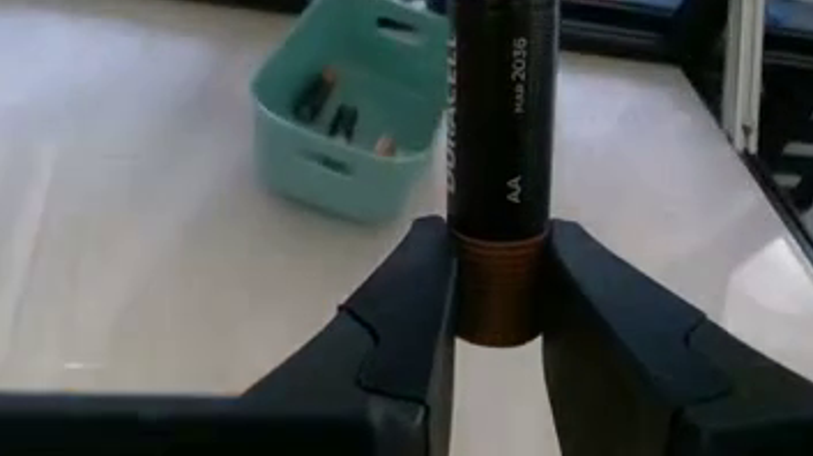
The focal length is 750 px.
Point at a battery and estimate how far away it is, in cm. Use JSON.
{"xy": [500, 5], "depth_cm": 9.2}
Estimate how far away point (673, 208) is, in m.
0.50
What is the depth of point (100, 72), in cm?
46.2
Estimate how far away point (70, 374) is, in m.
0.31
